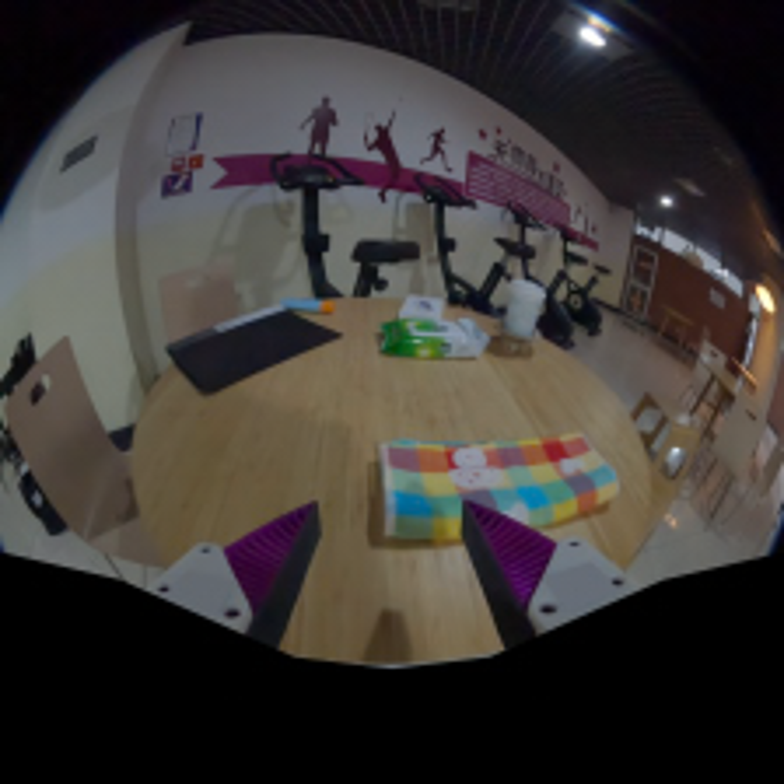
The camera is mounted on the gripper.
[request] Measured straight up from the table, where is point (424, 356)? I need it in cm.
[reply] 0.0cm
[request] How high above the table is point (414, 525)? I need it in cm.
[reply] 1.9cm
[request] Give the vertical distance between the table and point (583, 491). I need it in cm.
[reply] 2.3cm
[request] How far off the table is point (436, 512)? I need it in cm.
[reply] 2.3cm
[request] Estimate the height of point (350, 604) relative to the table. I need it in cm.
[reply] 0.0cm
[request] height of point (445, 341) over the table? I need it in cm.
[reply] 3.0cm
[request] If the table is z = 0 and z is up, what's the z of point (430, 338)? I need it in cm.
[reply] 3.2cm
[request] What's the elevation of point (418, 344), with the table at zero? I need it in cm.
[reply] 2.2cm
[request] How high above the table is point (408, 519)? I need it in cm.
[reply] 2.4cm
